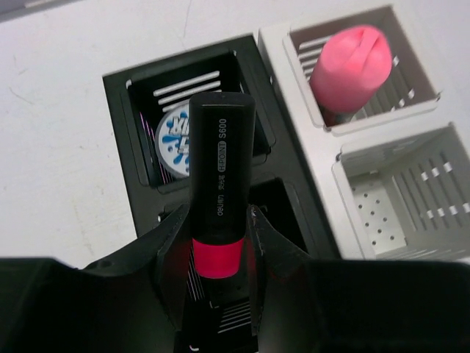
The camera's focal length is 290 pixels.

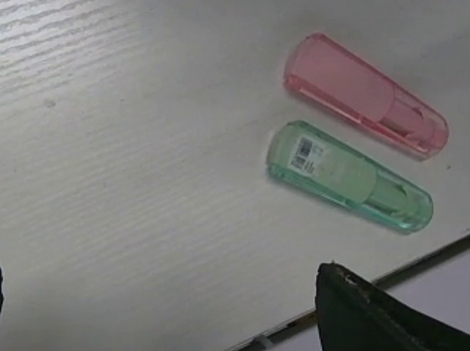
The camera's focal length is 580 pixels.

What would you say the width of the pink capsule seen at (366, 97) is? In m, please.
0.03 meters.

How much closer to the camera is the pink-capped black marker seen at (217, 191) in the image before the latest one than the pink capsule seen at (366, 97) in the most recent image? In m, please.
0.13 meters.

